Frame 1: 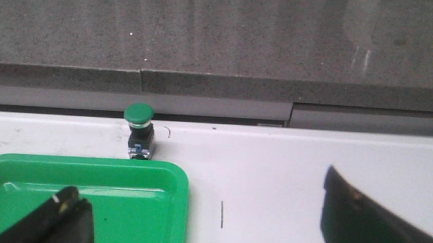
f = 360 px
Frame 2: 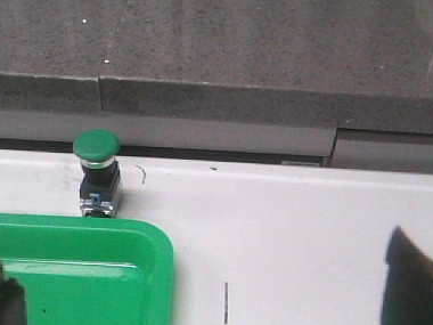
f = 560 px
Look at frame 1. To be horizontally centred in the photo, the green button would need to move right.
